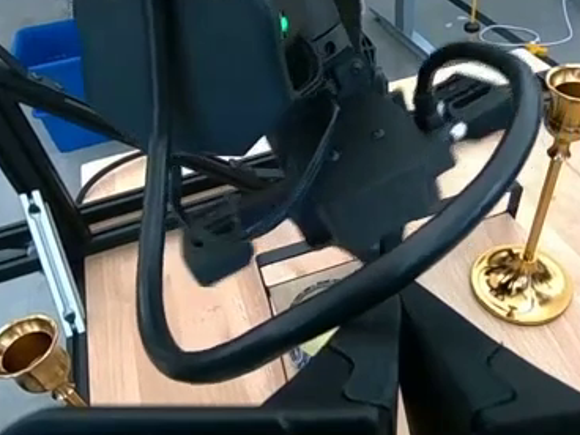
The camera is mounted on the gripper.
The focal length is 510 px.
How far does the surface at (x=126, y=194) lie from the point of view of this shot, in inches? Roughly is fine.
The surface at (x=126, y=194) sits about 26 in away.
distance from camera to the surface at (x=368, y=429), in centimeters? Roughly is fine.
Somewhere near 3 cm.
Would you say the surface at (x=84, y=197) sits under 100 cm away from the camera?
yes
